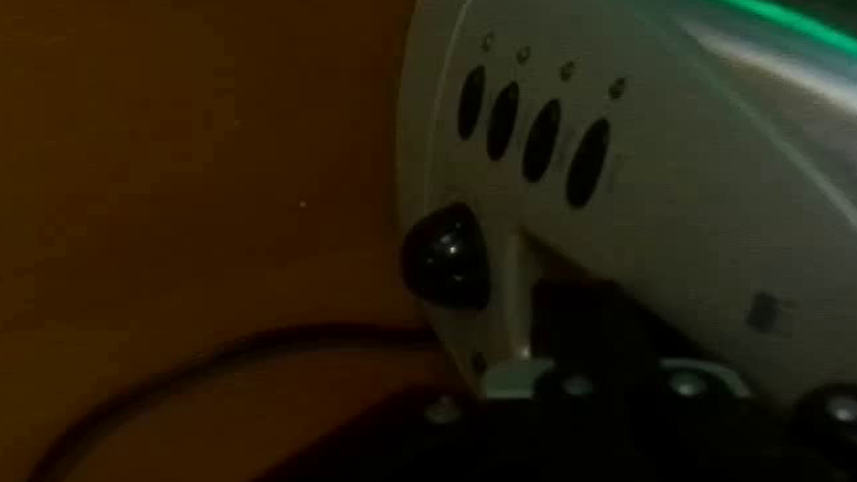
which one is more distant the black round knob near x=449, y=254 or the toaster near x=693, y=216 the black round knob
